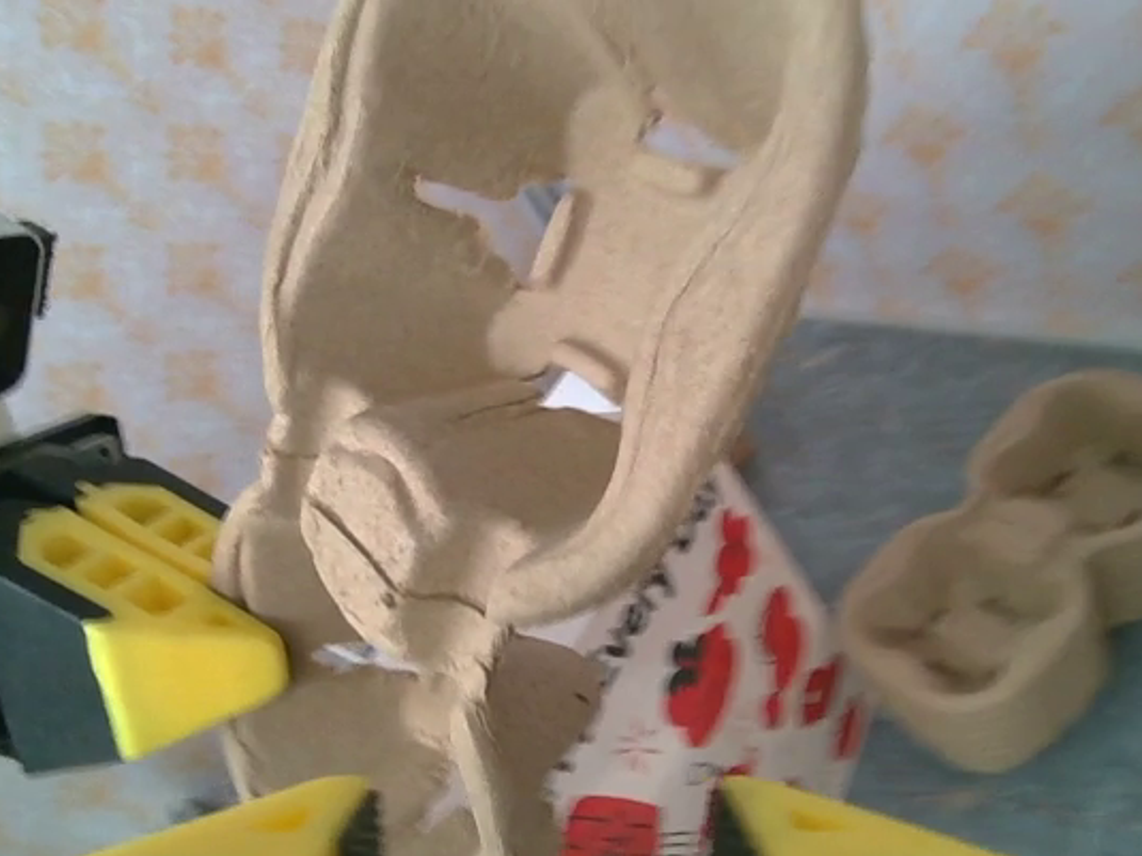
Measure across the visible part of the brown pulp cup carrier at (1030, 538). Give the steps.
Real size ~ 10.4 cm
Edges: (969, 481), (1122, 623)
Size in the image = sqrt((1122 - 969)**2 + (623 - 481)**2) = 209 px
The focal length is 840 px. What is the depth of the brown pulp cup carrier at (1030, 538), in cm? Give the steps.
Depth = focal length * real size / size in the image = 840 * 10.4 / 209 = 41.8 cm
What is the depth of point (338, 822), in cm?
8.2
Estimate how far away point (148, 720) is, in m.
0.176
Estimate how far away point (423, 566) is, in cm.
12.8
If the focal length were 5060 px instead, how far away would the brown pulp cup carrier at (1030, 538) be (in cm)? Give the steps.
Depth = focal length * real size / size in the image = 5060 * 10.4 / 209 = 251.8 cm
